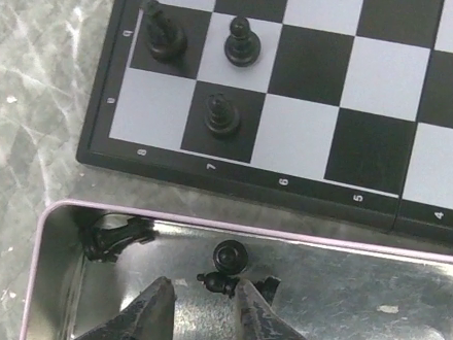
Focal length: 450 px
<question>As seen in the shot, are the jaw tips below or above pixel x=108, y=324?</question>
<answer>above</answer>
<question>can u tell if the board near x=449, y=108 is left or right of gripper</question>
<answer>right</answer>
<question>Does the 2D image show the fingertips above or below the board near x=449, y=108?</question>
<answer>below</answer>
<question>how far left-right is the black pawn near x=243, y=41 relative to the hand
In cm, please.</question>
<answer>1.4 centimeters right</answer>
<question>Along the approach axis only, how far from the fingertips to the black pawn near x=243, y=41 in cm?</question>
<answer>about 9.6 centimeters</answer>
